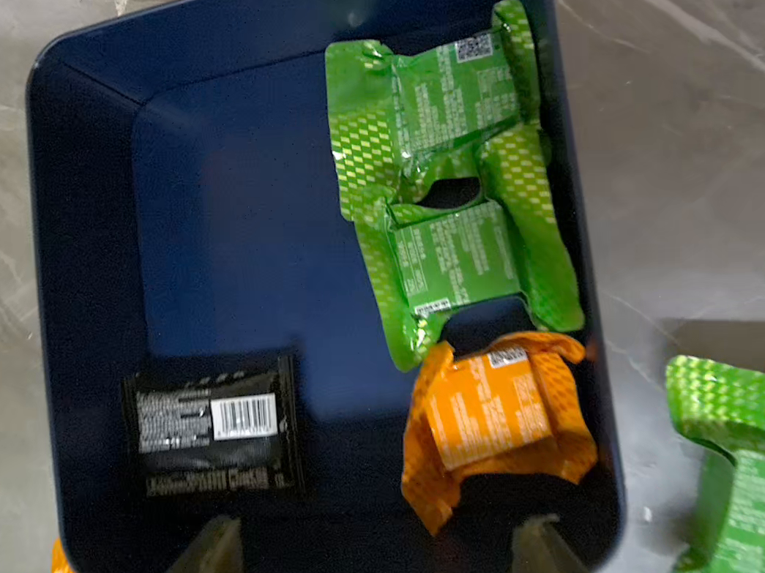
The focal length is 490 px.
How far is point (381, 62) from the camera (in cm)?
20.0
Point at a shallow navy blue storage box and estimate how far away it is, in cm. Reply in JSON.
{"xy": [195, 238], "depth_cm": 22.6}
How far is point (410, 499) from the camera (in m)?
0.17
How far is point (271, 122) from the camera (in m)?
0.22
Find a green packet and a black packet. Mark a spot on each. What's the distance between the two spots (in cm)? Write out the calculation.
Green packet: pixel (434, 116), depth ≈ 19.1 cm
Black packet: pixel (214, 442), depth ≈ 20.1 cm
Difference across the image ≈ 15.0 cm
Depth difference = 20.1 - 19.1 = 1.0 cm
Total distance = √(difference across the image² + depth difference²) = √(15.0² + 1.0²) = 15.0 cm
